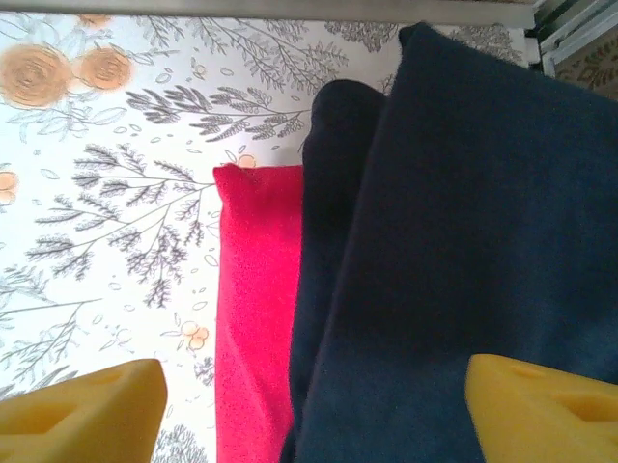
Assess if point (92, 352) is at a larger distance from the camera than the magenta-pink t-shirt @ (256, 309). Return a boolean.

true

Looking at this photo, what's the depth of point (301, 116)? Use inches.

Its depth is about 9.8 in.

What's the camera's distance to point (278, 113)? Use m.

Close to 0.247 m.

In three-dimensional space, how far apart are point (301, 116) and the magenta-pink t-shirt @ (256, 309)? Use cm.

My estimate is 14.4 cm.

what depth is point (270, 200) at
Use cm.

15.8 cm, roughly.

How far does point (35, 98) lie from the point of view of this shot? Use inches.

Around 8.8 in.

